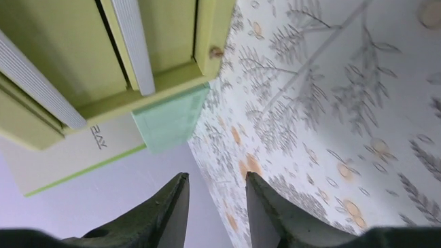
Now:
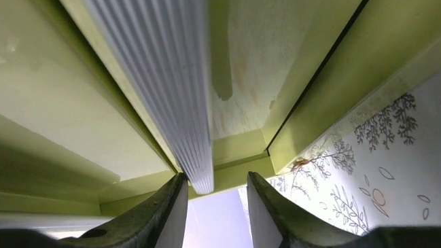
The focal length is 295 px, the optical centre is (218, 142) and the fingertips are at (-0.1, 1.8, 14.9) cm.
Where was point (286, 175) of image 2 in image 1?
[215, 80]
